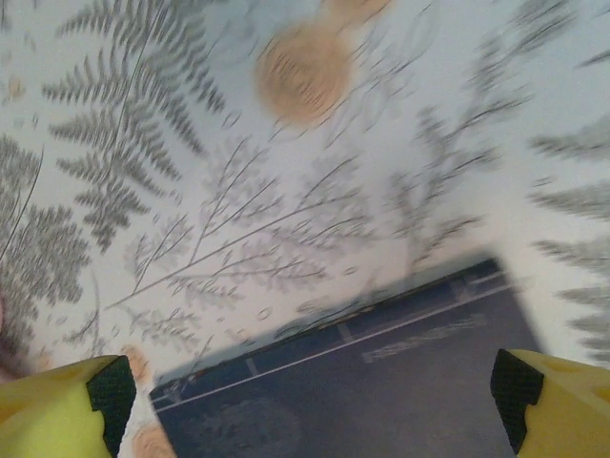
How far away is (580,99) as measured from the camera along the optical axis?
12.6 centimetres

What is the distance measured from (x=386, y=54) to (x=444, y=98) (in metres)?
0.028

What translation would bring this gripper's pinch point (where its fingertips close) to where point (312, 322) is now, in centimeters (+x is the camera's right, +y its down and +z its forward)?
(0.1, 0.7, 7.6)

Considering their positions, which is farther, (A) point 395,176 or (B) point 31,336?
(B) point 31,336

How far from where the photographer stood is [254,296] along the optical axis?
0.176m

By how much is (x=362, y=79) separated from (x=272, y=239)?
7.7 centimetres

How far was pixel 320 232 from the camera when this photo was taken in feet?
0.529

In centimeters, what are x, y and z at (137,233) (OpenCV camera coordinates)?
(-8.7, 0.2, 18.9)

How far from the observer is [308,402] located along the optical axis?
0.169 metres

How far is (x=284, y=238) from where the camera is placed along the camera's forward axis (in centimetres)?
16.6

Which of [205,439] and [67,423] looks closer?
[67,423]

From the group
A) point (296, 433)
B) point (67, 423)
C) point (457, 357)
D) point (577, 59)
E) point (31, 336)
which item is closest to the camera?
point (67, 423)

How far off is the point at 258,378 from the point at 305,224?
76mm

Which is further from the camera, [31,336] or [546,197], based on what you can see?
[31,336]

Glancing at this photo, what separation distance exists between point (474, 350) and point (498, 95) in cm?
9.6

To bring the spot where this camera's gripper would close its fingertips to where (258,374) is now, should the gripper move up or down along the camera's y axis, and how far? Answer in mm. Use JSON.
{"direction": "down", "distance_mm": 33}

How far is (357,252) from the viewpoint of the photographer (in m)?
0.158

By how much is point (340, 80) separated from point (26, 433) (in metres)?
0.141

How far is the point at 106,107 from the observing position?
0.182 meters

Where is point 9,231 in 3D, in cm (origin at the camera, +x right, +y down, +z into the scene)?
(-17.5, 0.2, 21.5)

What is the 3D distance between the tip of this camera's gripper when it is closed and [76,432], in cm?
5.1

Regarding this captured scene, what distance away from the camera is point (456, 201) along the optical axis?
143mm

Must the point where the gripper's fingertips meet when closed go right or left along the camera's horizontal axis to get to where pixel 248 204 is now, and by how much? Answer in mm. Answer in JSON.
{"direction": "left", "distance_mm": 28}

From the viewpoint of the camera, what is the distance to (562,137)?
130mm

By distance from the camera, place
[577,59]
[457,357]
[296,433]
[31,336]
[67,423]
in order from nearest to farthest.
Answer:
[67,423] → [577,59] → [457,357] → [296,433] → [31,336]

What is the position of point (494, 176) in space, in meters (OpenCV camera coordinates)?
(0.070, -0.020, 0.138)

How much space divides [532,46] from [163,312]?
0.648 ft
